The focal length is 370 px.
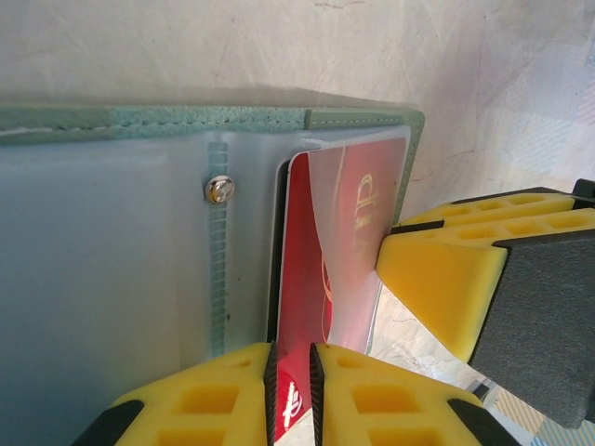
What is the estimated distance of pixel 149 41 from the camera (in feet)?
0.199

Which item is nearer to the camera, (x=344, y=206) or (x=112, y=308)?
(x=112, y=308)

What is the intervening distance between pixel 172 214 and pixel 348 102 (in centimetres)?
5.6

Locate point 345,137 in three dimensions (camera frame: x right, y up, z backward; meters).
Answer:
(0.014, 0.023, -0.098)

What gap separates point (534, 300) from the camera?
9.3 centimetres

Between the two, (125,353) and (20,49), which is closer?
(20,49)

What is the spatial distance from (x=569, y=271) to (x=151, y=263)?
99 millimetres

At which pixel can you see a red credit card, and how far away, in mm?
(316,269), 106 mm

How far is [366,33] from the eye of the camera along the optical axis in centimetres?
9.4

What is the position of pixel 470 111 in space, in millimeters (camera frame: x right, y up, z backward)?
(75, 47, -152)

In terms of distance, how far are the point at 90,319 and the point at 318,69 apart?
0.245 feet

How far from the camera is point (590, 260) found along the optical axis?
0.286 ft

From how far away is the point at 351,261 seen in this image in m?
0.118

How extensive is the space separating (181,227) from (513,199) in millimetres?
119

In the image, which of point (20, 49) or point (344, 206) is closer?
point (20, 49)

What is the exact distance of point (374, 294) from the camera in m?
0.139

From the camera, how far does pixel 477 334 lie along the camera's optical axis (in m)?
0.099

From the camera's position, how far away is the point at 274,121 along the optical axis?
0.083 meters
